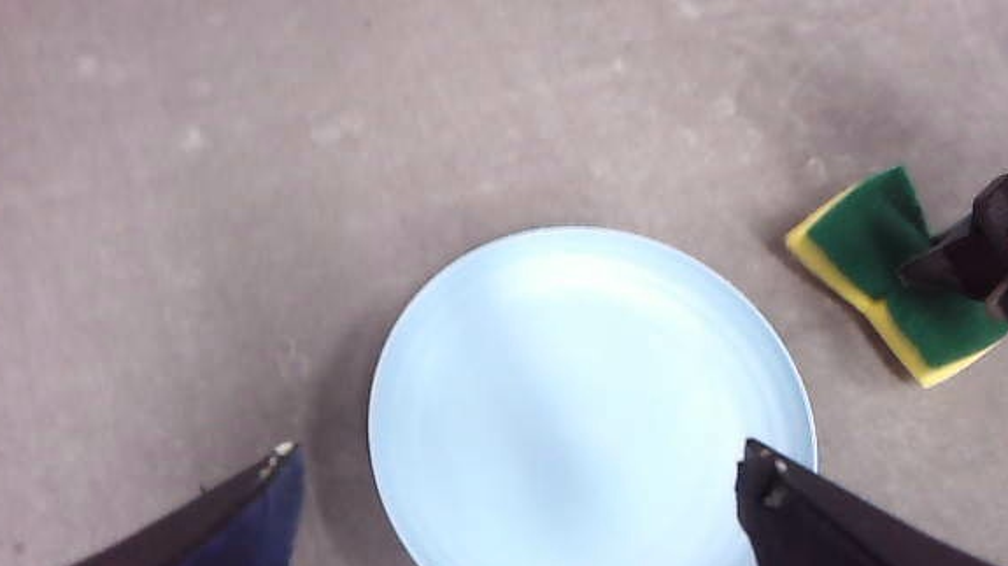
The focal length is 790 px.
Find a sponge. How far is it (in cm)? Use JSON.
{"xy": [856, 240], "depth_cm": 41.8}
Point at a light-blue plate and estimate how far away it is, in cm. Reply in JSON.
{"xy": [572, 389], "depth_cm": 38.9}
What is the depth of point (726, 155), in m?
0.480
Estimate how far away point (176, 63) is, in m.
0.468
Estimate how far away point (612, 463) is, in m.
0.373
